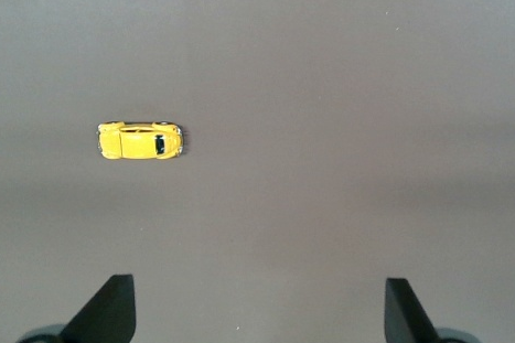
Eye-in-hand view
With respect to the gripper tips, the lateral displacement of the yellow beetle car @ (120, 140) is 0.201 m left.
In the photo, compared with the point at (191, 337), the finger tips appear higher.
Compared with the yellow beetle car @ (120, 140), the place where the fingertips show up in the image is lower.
